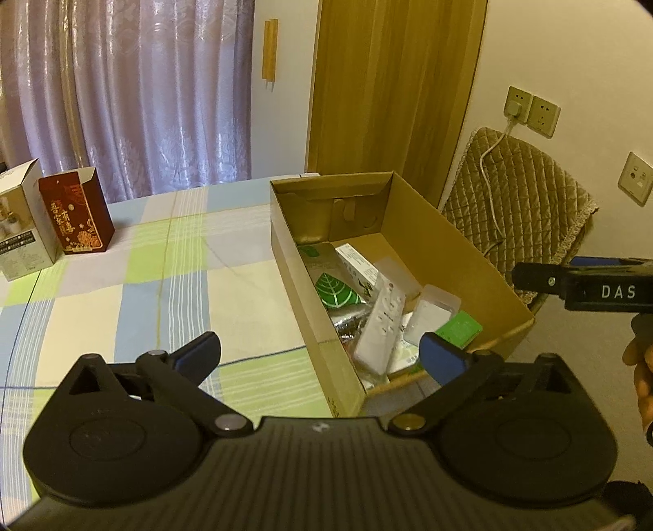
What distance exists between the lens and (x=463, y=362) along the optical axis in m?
0.094

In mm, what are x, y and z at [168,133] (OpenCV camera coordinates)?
(-726, -610, 1240)

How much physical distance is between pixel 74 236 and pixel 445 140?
0.978 m

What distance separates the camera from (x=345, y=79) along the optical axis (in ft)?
1.998

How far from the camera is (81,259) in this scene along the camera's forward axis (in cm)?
44.2

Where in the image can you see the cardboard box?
(457, 262)

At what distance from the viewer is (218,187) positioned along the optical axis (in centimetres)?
65.6

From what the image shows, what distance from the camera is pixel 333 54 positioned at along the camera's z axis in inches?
21.93

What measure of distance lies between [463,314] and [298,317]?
20.2 cm

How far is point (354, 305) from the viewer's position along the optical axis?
1.204 feet

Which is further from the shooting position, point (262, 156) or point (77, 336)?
point (262, 156)

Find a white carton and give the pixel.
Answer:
(21, 229)

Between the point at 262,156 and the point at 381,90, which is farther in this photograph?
the point at 262,156

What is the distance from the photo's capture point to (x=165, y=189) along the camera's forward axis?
1.412m

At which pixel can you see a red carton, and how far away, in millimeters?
(76, 213), 395 millimeters

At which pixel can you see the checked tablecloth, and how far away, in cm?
(135, 286), 41.6 cm

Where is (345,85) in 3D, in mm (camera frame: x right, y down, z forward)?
(57, -405, 618)

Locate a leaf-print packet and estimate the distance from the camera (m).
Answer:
(337, 290), 0.381 m

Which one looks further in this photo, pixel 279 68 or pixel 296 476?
pixel 279 68

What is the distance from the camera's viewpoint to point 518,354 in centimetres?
76.4

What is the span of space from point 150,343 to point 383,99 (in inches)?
28.12

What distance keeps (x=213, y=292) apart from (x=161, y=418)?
393mm
